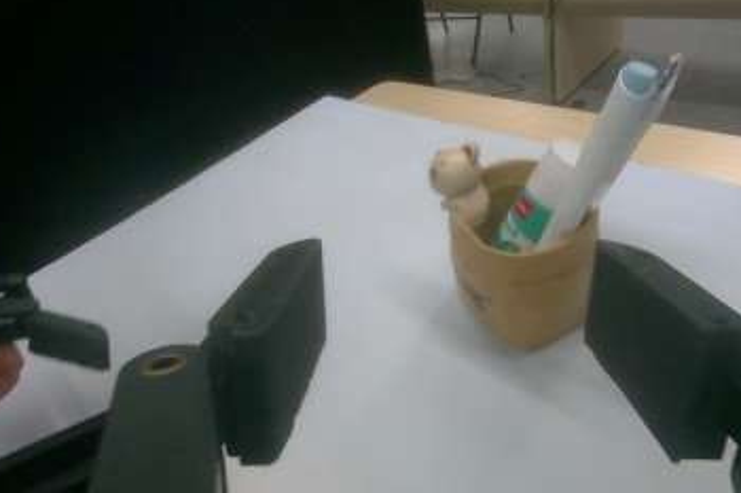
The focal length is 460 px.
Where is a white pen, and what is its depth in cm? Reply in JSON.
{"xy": [644, 85], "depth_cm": 15.6}
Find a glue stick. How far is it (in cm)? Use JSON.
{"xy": [526, 221], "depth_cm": 22.7}
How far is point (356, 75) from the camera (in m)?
1.435
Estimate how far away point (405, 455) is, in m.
0.226
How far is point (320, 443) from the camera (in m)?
0.240
